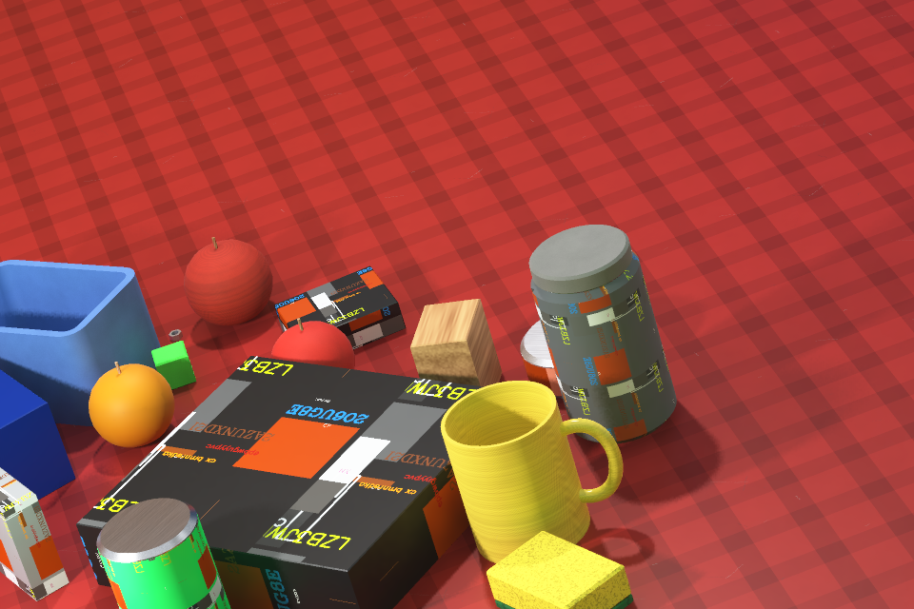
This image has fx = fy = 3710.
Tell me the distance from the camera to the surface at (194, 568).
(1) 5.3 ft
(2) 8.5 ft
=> 2
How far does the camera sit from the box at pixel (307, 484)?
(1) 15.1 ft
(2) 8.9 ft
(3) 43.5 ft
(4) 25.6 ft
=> 2
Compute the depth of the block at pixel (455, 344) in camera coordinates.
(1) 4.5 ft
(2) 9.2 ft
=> 2
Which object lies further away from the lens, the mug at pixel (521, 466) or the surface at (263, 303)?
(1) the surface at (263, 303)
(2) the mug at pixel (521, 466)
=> 1
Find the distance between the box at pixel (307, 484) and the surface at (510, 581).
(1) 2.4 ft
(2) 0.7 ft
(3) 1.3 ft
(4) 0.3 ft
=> 2
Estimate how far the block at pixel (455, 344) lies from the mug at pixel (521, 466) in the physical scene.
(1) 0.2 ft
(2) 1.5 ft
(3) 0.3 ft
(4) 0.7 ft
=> 4
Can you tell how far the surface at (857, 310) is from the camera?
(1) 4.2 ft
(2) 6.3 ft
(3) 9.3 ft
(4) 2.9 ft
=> 3
